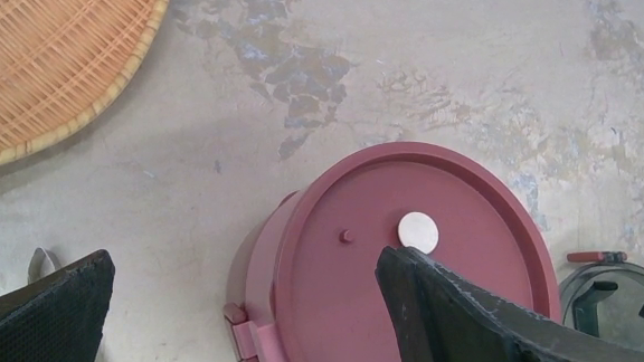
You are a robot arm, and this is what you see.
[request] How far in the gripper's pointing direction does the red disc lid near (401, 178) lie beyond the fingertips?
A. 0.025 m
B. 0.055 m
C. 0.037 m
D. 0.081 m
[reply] D. 0.081 m
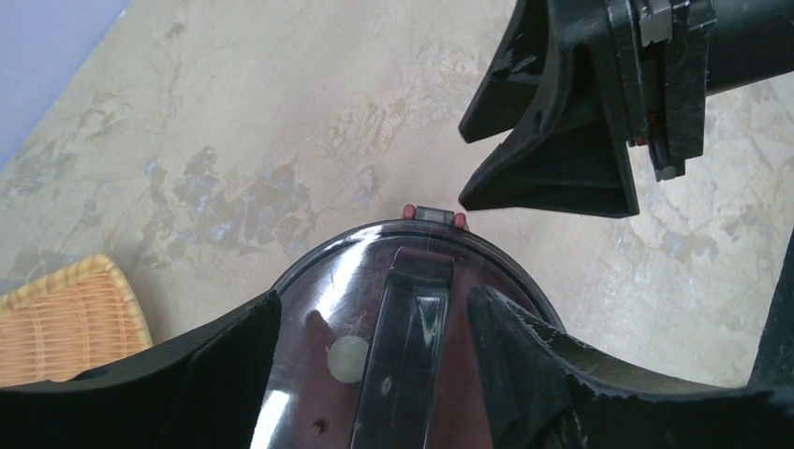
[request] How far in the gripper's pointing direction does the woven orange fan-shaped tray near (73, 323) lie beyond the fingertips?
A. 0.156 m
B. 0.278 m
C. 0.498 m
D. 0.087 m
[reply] D. 0.087 m
